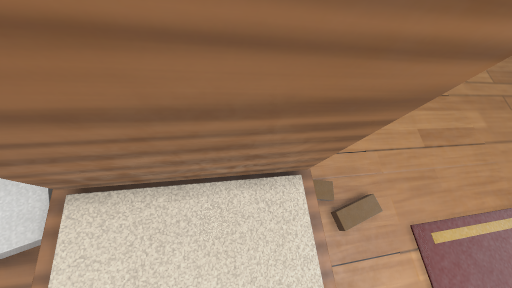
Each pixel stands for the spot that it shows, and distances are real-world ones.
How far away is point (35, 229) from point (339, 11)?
0.565 meters

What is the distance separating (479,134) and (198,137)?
1999 mm

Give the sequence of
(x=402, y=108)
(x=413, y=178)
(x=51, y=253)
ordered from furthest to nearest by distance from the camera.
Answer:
1. (x=413, y=178)
2. (x=51, y=253)
3. (x=402, y=108)

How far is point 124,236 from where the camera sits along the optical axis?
1.061ft

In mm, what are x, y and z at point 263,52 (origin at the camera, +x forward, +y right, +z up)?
(107, 4, 49)

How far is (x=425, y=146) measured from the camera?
125.0cm

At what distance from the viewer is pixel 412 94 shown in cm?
17.2

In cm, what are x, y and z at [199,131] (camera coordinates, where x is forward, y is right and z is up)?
(18.9, -5.4, 1.2)

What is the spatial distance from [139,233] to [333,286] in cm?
36.8

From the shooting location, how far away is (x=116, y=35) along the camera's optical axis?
8.8cm

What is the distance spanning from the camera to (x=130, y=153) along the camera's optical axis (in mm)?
220

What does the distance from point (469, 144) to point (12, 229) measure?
2.106 metres

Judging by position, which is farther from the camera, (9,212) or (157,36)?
(9,212)

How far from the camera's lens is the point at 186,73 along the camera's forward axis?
0.115 meters

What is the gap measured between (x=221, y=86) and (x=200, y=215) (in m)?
0.290

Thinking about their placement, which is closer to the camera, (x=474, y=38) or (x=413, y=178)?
(x=474, y=38)

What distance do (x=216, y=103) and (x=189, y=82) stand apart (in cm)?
2.9

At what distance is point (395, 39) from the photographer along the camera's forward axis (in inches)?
4.33

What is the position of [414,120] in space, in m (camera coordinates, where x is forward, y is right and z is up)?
(1.312, 1.041, 0.154)

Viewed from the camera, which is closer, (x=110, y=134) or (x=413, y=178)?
(x=110, y=134)

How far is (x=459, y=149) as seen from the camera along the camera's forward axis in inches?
51.09

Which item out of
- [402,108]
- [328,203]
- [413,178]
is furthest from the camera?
[413,178]

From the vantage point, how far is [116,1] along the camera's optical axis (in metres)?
0.075
